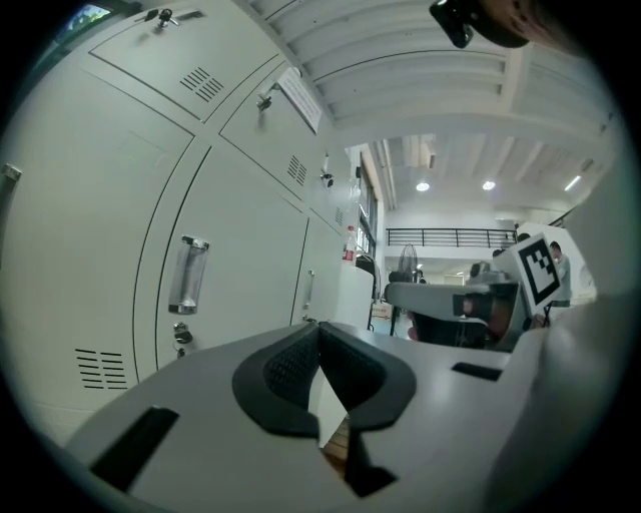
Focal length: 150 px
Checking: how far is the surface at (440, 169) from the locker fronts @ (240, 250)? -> The locker fronts @ (240, 250) lies at a distance from the surface at (440, 169) of about 6151 mm.
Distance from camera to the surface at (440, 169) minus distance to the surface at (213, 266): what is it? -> The camera's distance to the surface at (440, 169) is greater than its distance to the surface at (213, 266) by 3637 mm.
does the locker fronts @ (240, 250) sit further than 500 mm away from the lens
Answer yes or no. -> no
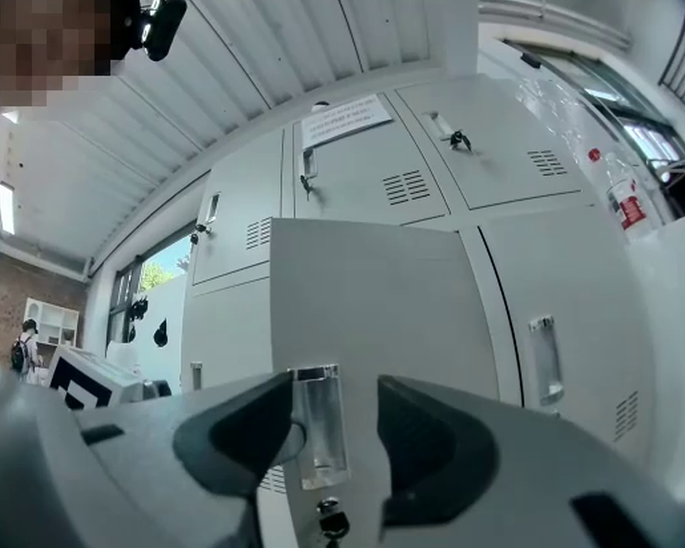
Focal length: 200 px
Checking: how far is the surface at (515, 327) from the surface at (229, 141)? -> The surface at (229, 141) lies at a distance from the surface at (515, 327) of about 1872 mm.
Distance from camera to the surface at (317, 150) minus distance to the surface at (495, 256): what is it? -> The camera's distance to the surface at (317, 150) is greater than its distance to the surface at (495, 256) by 172 mm.
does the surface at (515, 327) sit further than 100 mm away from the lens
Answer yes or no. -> yes
